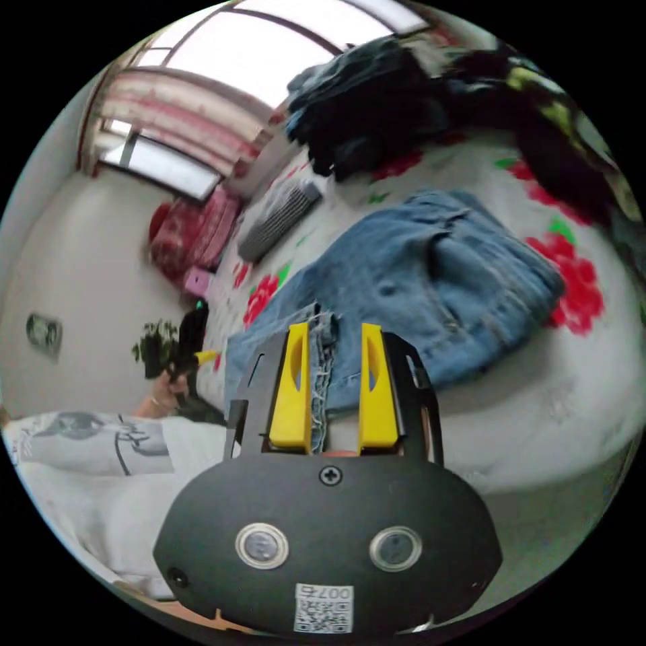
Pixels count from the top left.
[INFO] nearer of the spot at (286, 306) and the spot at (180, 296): The spot at (286, 306).
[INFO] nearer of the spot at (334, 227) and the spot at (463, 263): The spot at (463, 263).
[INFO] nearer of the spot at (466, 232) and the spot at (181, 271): The spot at (466, 232).
